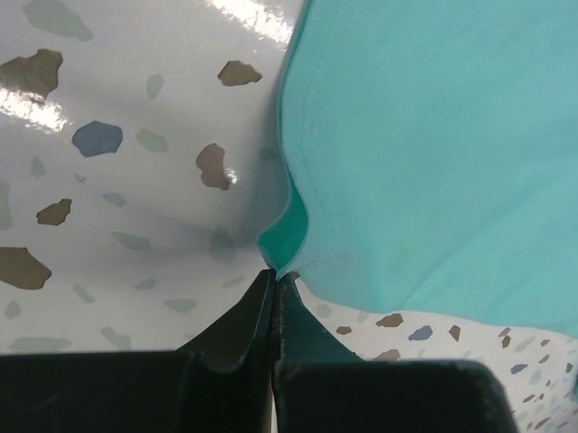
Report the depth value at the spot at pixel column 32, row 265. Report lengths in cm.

Approximately 13.8 cm.

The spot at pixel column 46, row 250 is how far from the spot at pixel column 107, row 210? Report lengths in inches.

About 1.1 in apart.

